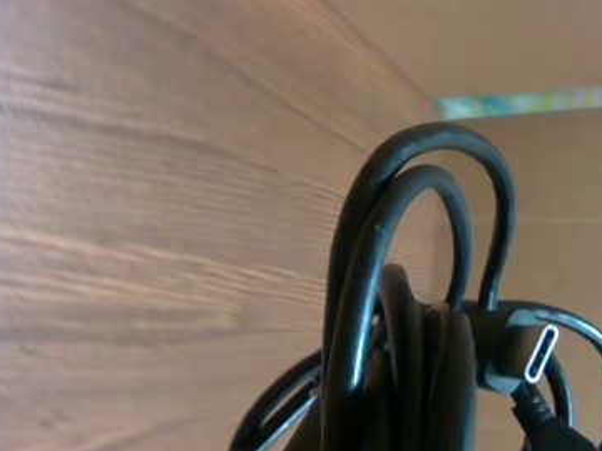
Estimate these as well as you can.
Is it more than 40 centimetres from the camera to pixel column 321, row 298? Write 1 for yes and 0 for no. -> 1
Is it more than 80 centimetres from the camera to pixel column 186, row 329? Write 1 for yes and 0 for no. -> 0
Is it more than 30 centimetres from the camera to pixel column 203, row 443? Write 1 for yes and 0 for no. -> 1
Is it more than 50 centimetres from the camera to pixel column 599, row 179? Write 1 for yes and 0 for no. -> 1
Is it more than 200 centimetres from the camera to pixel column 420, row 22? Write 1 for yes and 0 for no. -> 0
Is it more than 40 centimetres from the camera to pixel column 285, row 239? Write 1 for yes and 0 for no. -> 1
